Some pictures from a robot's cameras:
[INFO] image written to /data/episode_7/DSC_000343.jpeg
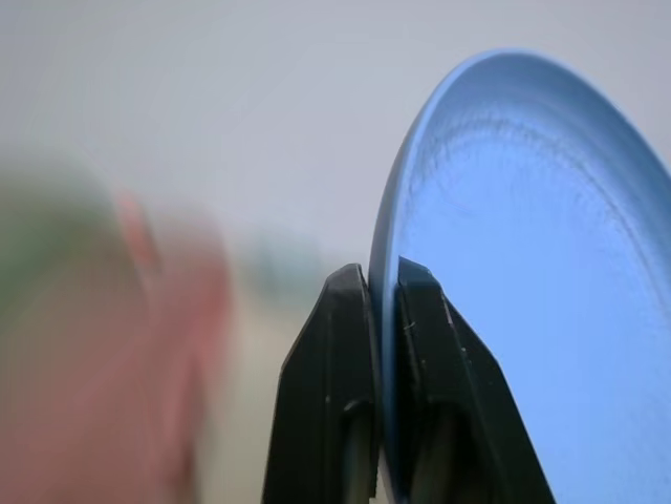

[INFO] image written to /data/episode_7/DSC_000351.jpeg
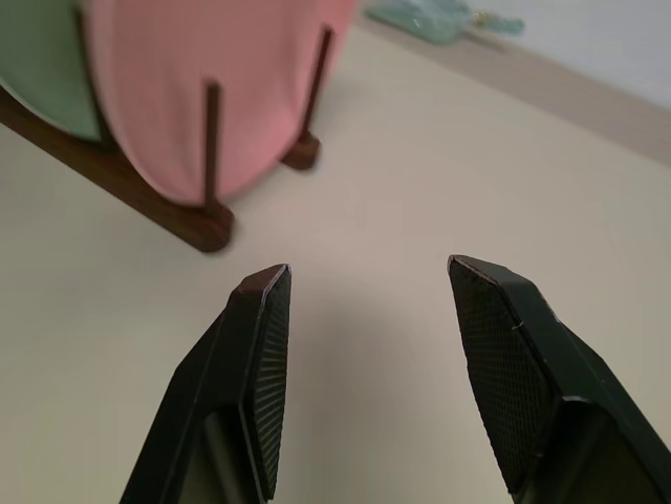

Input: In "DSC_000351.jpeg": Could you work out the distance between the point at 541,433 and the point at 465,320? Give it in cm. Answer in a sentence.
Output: It's about 3.4 cm.
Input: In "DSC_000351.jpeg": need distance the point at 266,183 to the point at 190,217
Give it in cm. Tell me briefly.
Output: 7.4 cm
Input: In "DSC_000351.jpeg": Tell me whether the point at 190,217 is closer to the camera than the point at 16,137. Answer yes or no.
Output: yes
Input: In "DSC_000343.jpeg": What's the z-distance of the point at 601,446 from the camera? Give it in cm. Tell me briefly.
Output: About 13.9 cm from the camera.
